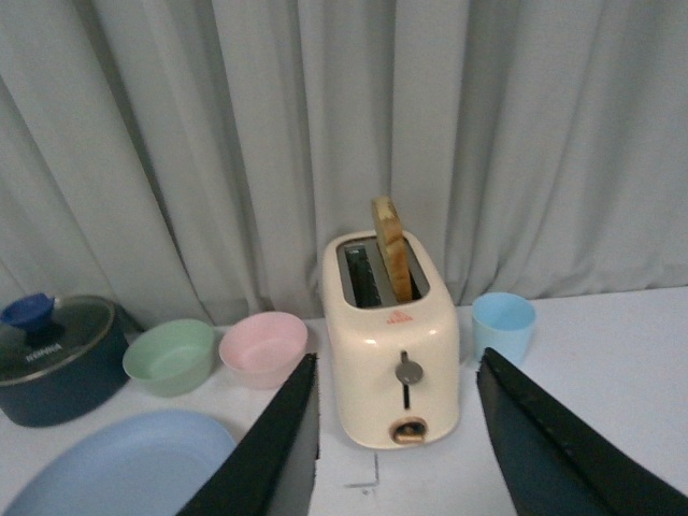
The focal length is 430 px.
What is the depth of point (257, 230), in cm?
55.6
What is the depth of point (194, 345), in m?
0.609
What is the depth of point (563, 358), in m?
0.550
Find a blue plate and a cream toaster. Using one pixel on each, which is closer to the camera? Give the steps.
Blue plate: at (146, 462), depth ~ 46.5 cm
Cream toaster: at (395, 349), depth ~ 38.3 cm
Depths: 38.3 < 46.5
Closer: cream toaster
